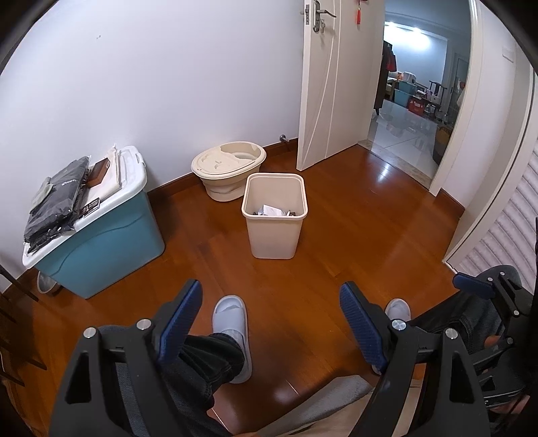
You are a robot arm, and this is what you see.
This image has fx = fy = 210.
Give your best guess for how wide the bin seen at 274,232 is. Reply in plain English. Maybe 19.6 cm.
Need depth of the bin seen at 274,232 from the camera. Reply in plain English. 69.6 cm from the camera.
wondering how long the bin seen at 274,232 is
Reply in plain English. It measures roughly 33.8 cm.
